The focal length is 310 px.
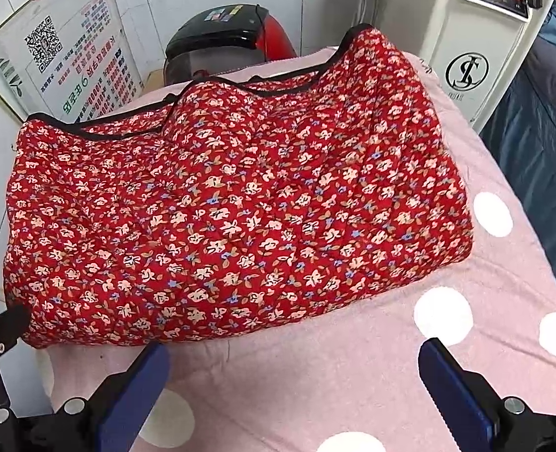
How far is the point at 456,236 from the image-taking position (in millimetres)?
248

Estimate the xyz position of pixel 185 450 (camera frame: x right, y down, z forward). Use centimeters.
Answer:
(-9.6, 21.8, 23.3)

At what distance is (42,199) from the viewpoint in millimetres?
240

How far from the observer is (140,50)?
3.604 ft

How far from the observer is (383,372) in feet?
0.867

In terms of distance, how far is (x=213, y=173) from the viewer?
240 mm

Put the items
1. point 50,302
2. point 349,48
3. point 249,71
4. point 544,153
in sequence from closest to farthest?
point 50,302
point 349,48
point 249,71
point 544,153

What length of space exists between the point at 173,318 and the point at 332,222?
0.503 ft

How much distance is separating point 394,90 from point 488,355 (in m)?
0.302

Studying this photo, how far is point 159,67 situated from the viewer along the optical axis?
1219mm

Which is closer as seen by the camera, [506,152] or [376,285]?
[376,285]

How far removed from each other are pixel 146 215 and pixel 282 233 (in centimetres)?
11.8

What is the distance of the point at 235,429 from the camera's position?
0.801 feet

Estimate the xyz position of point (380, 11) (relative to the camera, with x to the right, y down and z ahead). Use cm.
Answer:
(26.6, -60.0, 65.7)

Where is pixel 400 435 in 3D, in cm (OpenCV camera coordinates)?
(12.0, 20.5, 23.3)

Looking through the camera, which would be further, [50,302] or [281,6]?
[281,6]

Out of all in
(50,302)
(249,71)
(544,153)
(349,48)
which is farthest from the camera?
(544,153)

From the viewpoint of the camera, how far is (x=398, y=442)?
0.752ft

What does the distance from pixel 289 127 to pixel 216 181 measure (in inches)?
3.75

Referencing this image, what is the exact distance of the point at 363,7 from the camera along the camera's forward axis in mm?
675

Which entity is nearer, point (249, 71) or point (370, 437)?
point (370, 437)

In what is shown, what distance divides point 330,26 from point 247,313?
1193mm

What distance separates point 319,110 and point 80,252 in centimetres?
26.5
